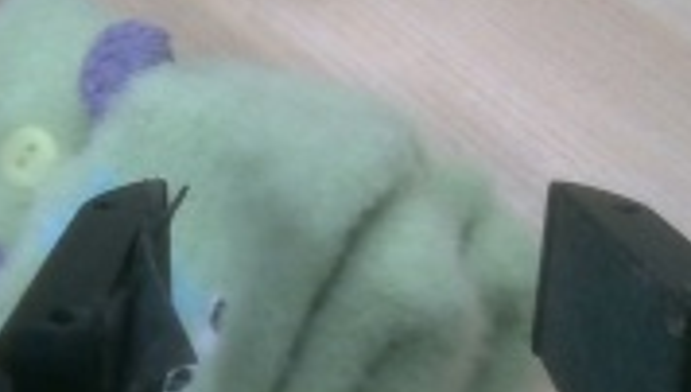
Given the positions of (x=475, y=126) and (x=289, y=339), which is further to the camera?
(x=475, y=126)

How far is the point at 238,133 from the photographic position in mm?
133

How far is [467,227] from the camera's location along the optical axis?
148 millimetres

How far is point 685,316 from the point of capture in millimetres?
77

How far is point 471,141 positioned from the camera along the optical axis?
0.171 metres

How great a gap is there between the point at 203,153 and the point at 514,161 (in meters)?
0.065

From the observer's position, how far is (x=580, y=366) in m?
0.098

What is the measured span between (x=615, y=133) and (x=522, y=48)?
0.086ft

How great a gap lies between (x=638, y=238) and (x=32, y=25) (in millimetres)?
112

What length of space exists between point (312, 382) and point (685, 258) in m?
0.064

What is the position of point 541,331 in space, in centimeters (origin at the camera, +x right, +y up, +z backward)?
(2.6, -1.8, -11.8)

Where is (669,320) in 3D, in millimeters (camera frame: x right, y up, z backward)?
(29, -11, -79)

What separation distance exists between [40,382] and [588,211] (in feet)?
0.200

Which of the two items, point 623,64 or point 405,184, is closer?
point 405,184

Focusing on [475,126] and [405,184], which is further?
[475,126]

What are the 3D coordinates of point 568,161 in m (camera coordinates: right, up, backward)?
(0.042, 0.007, -0.166)

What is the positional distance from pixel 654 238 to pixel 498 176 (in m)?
0.078

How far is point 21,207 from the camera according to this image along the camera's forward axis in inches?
5.74

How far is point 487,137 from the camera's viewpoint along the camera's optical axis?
171 millimetres

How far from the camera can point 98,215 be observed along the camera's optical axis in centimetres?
9.3

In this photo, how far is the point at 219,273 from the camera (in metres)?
0.132
